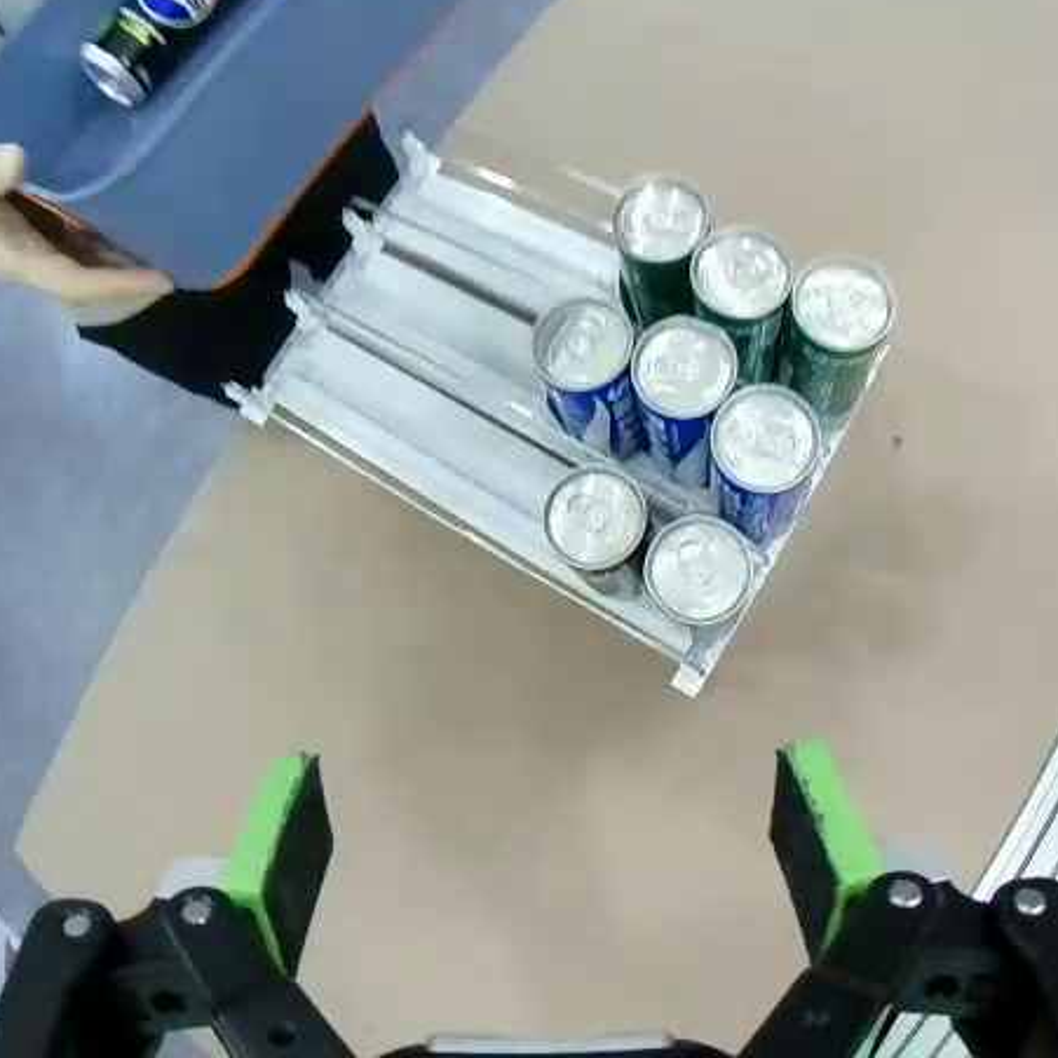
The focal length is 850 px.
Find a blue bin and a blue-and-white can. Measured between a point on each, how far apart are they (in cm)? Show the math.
Blue bin: at (186, 179), depth ≈ 29.8 cm
Blue-and-white can: at (582, 336), depth ≈ 41.6 cm
Offset in the image plane ≈ 16.7 cm
Depth offset = 41.6 − 29.8 = 11.8 cm
Distance = √(offset in the image plane² + depth offset²) = √(16.7² + 11.8²) = 20.4 cm
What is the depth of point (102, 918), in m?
0.090
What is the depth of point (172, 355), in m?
0.731
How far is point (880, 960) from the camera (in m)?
0.085
